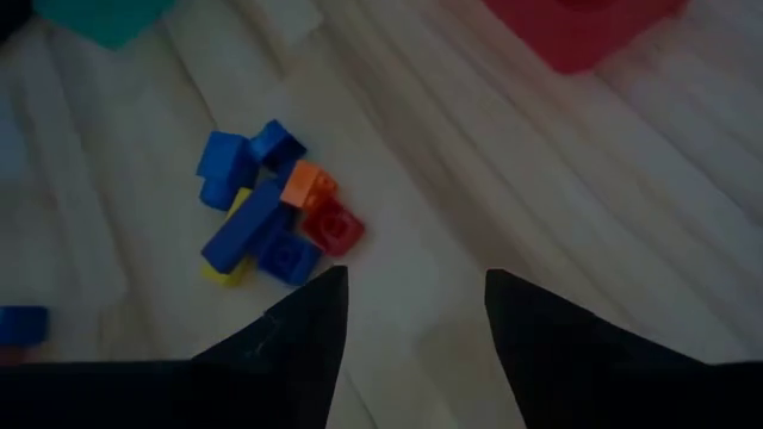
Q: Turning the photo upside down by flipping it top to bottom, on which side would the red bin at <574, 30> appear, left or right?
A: right
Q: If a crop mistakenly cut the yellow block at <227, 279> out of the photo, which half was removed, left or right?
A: left
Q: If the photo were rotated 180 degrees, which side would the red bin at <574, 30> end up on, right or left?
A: left
